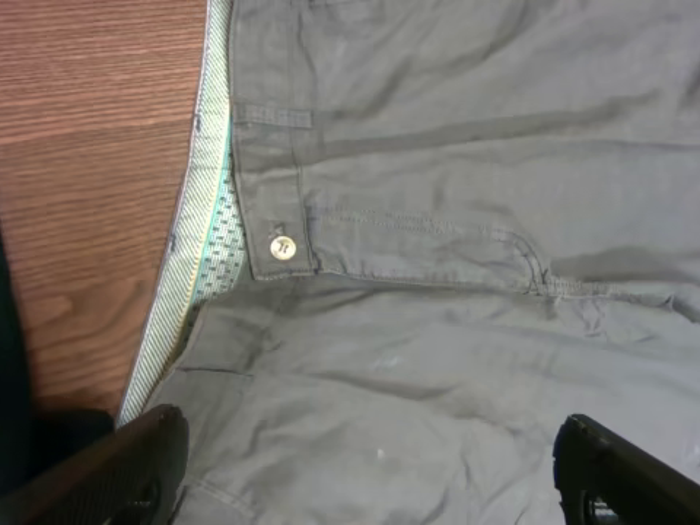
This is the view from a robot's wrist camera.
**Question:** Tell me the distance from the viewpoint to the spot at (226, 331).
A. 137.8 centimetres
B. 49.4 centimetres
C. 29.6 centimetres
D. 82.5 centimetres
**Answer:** C.

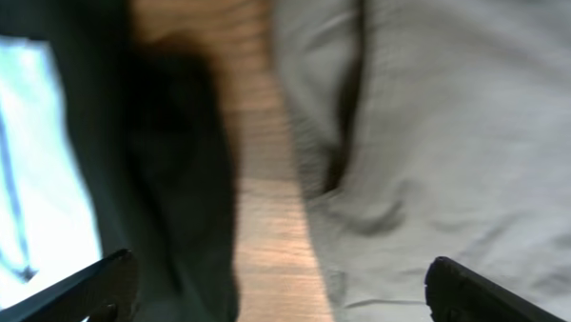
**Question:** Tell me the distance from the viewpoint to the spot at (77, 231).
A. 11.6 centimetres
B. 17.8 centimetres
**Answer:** B.

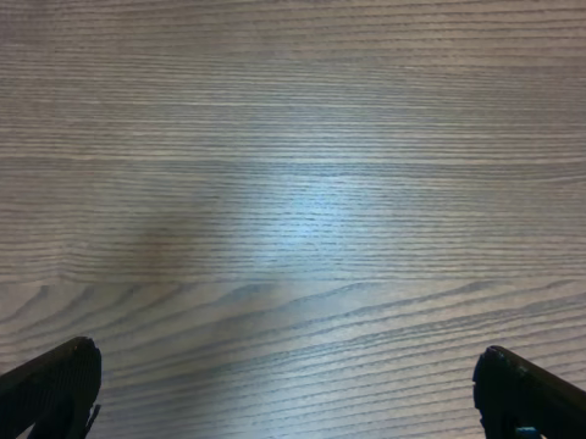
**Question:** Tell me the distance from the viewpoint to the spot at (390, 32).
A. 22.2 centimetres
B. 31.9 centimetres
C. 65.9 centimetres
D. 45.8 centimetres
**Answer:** B.

